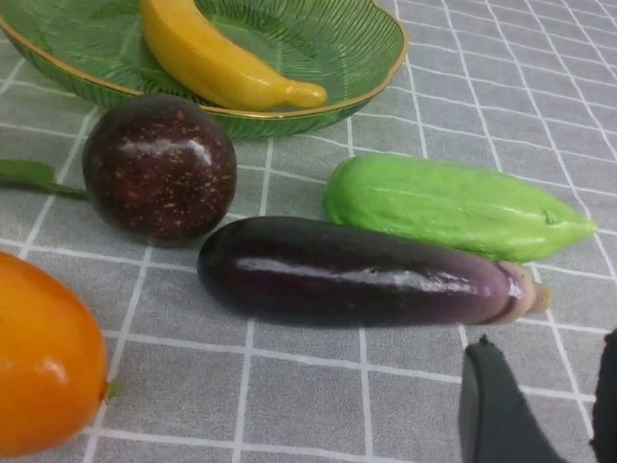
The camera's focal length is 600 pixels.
* **Distance (the spot at pixel (348,166), the eggplant @ (356,270)):** 6.2 cm
* **distance from camera to the eggplant @ (356,270):** 24.2 cm
* **deeper object, the spot at pixel (53,443) vs the spot at pixel (61,30):** the spot at pixel (61,30)
